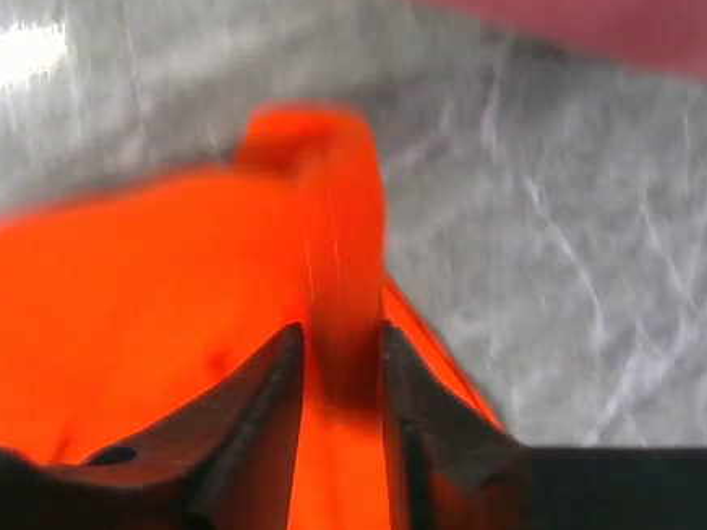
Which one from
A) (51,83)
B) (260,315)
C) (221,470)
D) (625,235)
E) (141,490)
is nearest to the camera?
(141,490)

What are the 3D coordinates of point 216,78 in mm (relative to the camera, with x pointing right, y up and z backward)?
(-44, 60, -206)

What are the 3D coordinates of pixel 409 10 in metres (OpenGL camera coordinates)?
(0.018, 0.083, -0.208)

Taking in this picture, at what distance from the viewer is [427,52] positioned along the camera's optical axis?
0.701 ft

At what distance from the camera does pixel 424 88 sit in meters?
0.217

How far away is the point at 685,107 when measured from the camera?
0.235m

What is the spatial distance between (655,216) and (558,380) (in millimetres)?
78

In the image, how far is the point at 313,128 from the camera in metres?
0.214

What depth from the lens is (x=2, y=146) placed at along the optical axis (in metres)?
0.202

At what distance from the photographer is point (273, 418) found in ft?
0.355

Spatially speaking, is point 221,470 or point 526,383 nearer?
point 221,470

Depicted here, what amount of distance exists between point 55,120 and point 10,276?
0.184 feet

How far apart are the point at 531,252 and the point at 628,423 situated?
0.335 ft

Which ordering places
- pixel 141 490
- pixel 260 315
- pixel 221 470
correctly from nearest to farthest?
pixel 141 490
pixel 221 470
pixel 260 315

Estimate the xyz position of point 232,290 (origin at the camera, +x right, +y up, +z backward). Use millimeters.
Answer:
(-42, -9, -224)

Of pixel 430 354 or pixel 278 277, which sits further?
pixel 430 354

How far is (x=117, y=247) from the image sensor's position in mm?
217

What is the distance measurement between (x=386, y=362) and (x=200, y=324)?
122 millimetres

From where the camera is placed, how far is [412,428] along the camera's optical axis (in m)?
0.087

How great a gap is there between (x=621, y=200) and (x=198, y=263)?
16.1cm

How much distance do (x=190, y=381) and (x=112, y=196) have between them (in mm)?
73

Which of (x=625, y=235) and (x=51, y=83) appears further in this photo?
(x=625, y=235)

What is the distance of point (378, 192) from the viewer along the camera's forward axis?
0.741 ft
